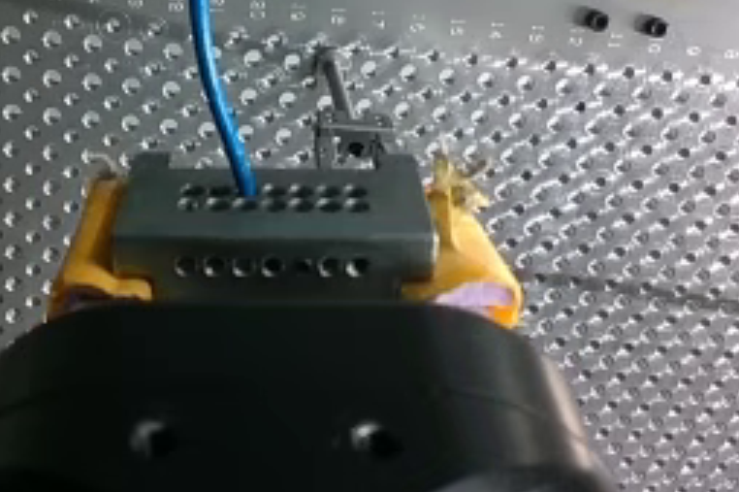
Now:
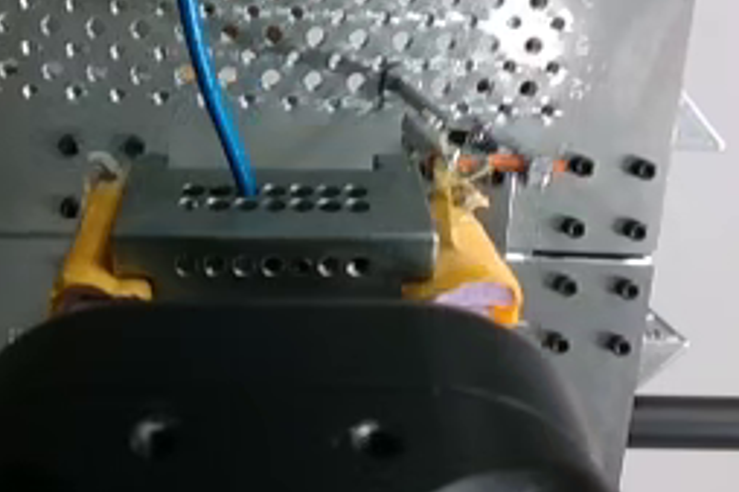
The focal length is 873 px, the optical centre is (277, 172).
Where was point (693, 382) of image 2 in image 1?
out of view
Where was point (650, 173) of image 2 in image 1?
out of view
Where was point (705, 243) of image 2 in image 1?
out of view
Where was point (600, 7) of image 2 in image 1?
out of view
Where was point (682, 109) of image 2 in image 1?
out of view
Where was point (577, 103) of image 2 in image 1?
out of view
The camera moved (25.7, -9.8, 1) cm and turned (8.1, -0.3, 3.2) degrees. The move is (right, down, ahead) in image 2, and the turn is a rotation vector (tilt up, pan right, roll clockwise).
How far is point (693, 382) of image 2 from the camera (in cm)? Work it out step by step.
Same point in image 1: out of view, so can't triangulate
Depth ≈ 48.8 cm
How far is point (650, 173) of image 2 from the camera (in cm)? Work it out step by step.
Same point in image 1: out of view, so can't triangulate
Depth ≈ 43.3 cm
